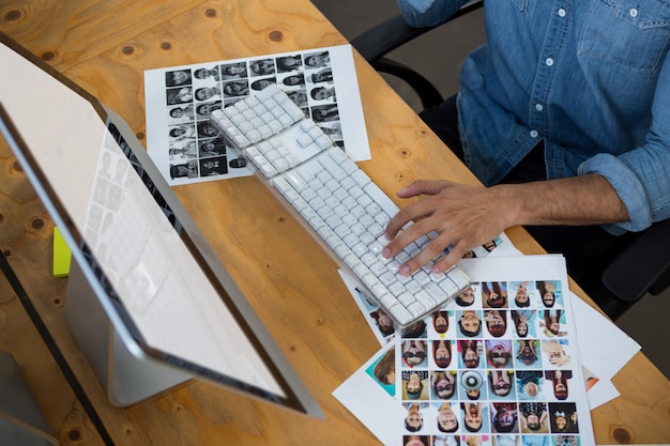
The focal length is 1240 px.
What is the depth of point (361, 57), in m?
1.86
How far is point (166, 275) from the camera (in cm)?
138.3
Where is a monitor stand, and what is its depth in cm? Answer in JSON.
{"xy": [111, 349], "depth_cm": 155.4}
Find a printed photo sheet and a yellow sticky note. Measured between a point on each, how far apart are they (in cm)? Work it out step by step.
Printed photo sheet: pixel (234, 83), depth ≈ 183.9 cm
Yellow sticky note: pixel (60, 255), depth ≈ 170.0 cm
Gap across the image ≈ 33.8 cm
Depth gap = 183.9 − 170.0 = 13.9 cm
Straight-line distance = √(gap across the image² + depth gap²) = √(33.8² + 13.9²) = 36.5 cm
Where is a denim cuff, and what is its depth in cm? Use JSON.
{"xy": [623, 190], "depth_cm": 173.7}
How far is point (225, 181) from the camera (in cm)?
175.3
